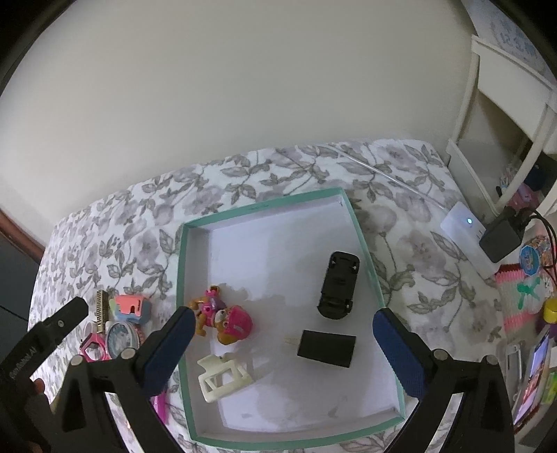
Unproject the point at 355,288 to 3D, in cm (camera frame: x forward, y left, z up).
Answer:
(23.6, -8.4, -5.0)

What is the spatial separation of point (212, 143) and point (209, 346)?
366mm

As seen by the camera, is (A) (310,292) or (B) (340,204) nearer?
(A) (310,292)

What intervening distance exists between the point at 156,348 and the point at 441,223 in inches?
13.60

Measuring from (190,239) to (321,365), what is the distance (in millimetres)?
240

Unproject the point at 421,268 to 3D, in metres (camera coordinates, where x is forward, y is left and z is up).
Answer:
(0.233, -0.179, -0.030)

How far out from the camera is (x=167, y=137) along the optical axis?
1.169ft

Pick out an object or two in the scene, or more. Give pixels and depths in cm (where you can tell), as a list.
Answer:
- teal-rimmed white tray [359,238]: 24.4 cm
- white shelf [505,105]
- phone [533,376]
- black plug adapter [327,348]: 17.6 cm
- pink toy dog [226,319]: 20.8 cm
- white power strip [467,230]: 21.3 cm

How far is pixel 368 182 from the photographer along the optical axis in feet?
1.012

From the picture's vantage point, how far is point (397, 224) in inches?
10.51

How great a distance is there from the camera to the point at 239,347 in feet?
0.737

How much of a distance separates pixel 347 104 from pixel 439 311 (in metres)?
0.363

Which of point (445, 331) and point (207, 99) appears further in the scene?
point (207, 99)

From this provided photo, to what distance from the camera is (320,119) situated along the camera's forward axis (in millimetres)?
346

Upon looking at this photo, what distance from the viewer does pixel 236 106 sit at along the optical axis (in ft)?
1.050

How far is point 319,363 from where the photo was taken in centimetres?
20.3

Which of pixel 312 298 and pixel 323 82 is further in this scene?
pixel 323 82

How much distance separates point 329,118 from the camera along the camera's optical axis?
0.343 m
